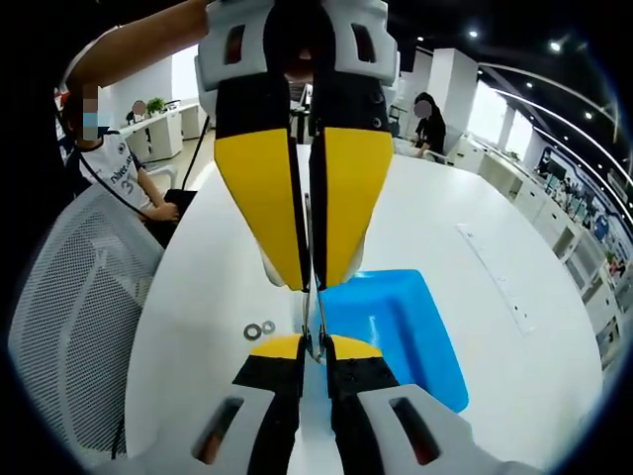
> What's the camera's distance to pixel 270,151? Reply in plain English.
Its depth is about 0.049 metres.
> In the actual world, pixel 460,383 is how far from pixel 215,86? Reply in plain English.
It comes to 0.249 metres.
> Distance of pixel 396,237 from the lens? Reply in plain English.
0.346 metres, roughly.
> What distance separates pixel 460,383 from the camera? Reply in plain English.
Around 0.121 metres.
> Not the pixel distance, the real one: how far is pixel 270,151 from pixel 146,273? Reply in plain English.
Just about 0.312 metres.
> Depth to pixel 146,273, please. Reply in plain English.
Close to 0.230 metres.
